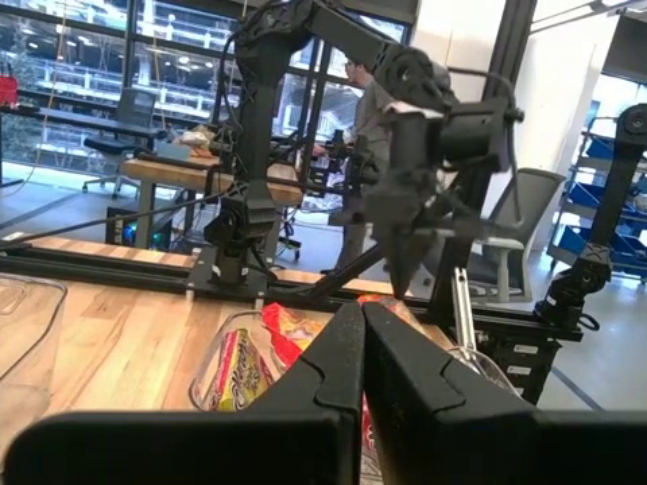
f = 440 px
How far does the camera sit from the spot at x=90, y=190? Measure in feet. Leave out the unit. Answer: 14.9
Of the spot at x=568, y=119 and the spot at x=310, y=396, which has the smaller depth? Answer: spot at x=310, y=396
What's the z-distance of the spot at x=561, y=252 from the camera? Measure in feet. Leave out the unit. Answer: 14.5
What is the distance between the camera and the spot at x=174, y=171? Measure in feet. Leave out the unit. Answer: 6.1
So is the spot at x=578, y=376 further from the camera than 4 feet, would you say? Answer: Yes
